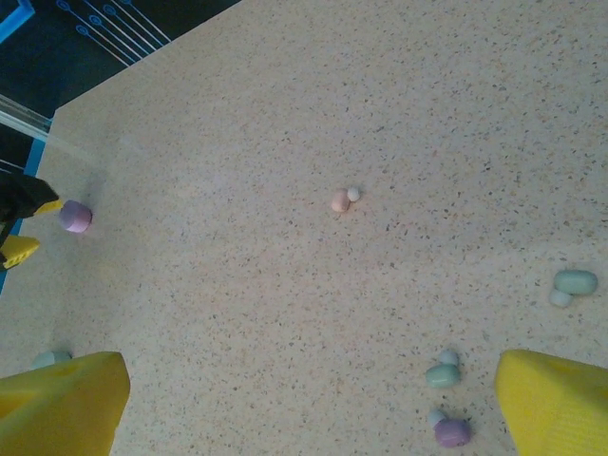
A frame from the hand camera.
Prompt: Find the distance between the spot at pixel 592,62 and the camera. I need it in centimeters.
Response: Roughly 26.3 centimeters.

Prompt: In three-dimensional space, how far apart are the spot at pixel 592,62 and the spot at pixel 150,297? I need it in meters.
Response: About 0.469 meters apart.

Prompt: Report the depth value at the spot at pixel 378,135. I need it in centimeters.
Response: Close to 33.9 centimeters.

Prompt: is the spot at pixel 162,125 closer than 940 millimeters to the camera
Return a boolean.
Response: true

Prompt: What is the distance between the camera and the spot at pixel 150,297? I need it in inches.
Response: Depth: 17.2 inches.

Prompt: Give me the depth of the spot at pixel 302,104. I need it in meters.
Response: Somewhere near 0.402 meters.

